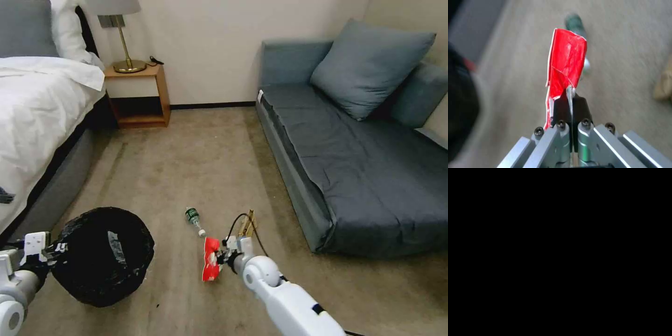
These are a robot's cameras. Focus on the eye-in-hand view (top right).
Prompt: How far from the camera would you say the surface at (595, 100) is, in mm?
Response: approx. 324 mm

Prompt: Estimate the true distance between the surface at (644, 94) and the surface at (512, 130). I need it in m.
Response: approx. 0.431 m

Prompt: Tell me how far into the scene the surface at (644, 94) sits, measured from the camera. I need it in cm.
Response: approx. 27.5 cm

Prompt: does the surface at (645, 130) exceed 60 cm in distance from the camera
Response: no

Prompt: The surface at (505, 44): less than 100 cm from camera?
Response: yes

